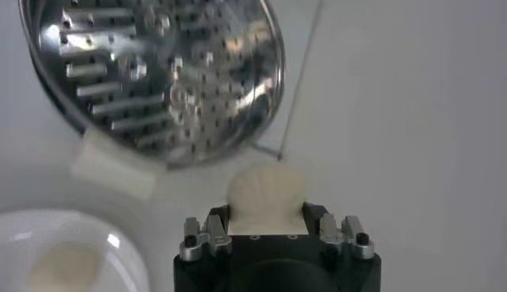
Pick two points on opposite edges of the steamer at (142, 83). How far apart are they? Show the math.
Physical span ≈ 28.8 cm
Endpoints: (42, 83), (283, 83)
Apparent span = 283 − 42 = 241 px
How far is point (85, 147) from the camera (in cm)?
24.8
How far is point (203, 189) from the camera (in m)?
0.521
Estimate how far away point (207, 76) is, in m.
0.383
